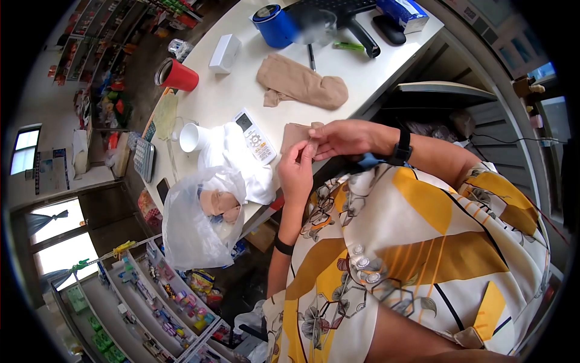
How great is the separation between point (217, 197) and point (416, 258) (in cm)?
44.8

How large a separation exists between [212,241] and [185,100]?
472mm

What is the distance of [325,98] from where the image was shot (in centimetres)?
39.3

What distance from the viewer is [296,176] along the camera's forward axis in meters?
0.348

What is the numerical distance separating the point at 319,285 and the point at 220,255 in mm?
326

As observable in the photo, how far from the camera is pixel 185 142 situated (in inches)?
16.70

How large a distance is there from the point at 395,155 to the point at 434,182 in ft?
0.358

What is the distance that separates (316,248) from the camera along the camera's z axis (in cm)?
27.0

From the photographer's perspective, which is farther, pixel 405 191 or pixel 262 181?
pixel 262 181

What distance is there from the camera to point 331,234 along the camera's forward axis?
27.8 centimetres

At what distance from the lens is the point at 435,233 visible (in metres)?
0.153

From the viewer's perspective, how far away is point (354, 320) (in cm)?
14.1

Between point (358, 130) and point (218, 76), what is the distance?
17.65 inches

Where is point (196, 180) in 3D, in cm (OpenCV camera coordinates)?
(-20.2, -1.4, 35.7)

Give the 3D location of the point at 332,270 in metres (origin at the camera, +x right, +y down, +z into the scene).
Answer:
(0.052, 0.106, 0.217)

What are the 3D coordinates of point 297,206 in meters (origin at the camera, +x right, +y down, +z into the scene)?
(0.010, 0.037, 0.361)

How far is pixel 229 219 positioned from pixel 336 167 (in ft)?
3.885

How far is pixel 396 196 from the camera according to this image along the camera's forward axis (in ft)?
0.709

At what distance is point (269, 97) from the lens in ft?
1.410
